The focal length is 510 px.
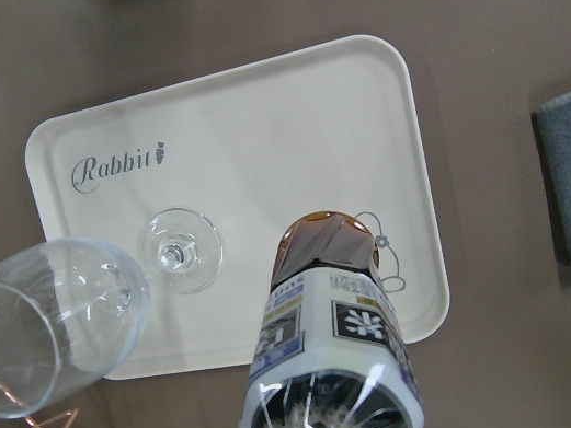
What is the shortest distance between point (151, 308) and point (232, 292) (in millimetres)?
73

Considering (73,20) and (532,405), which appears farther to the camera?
(73,20)

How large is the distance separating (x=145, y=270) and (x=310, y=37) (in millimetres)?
225

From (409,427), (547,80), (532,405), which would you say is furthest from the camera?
(532,405)

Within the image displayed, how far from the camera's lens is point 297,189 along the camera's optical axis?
38.2cm

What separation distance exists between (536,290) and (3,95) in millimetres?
443

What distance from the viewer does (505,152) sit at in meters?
0.348

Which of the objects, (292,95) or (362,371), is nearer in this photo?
(362,371)

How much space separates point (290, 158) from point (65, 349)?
0.214 meters

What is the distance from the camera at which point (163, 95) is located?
1.284 feet

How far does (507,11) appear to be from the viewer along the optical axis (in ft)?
1.099

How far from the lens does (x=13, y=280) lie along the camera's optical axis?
8.59 inches

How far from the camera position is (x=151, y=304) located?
0.421m

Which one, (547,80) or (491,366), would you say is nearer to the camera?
(547,80)

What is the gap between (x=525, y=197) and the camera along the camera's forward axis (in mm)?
350

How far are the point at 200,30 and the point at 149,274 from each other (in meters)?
0.197

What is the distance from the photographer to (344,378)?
140mm

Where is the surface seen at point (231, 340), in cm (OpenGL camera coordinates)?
(-4.4, -10.3, -41.0)

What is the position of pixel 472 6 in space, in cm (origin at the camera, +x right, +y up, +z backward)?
(12.4, 13.8, -33.9)

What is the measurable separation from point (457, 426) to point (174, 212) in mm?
274

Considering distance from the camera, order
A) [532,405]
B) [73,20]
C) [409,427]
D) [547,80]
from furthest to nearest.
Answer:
[73,20] → [532,405] → [547,80] → [409,427]

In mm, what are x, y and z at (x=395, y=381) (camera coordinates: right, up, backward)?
(31, -48, -143)

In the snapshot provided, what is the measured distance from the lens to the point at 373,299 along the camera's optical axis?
7.27 inches
